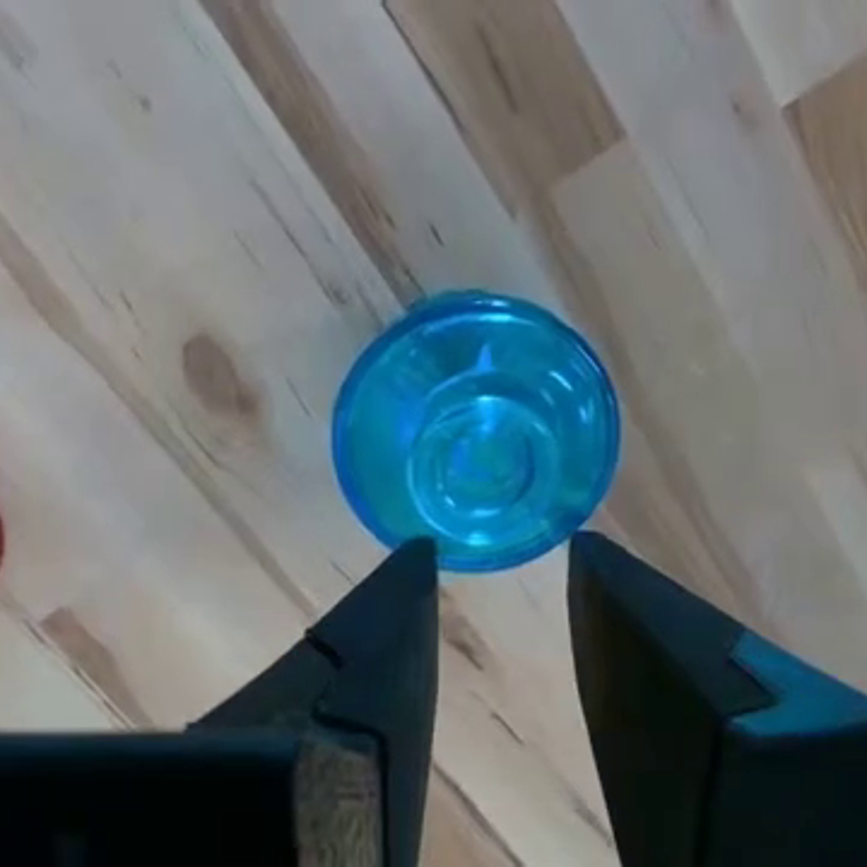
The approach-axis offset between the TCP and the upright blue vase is 6.4cm.
